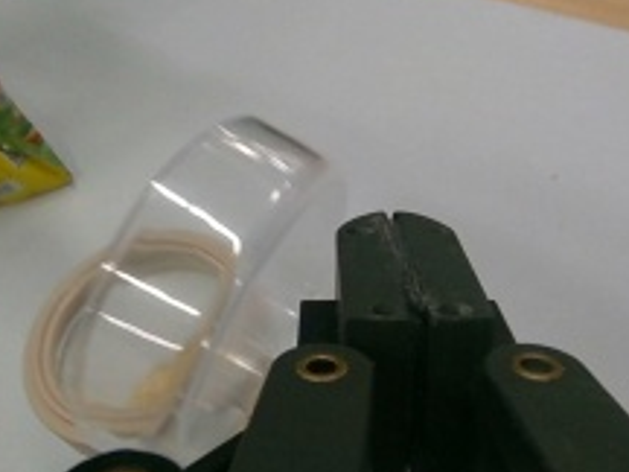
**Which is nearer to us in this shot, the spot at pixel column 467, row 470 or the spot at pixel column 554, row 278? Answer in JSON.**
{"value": "spot at pixel column 467, row 470"}

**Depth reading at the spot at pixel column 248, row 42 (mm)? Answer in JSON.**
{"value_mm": 458}

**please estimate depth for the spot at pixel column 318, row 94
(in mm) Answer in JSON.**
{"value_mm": 405}

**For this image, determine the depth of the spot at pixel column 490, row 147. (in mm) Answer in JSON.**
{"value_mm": 344}

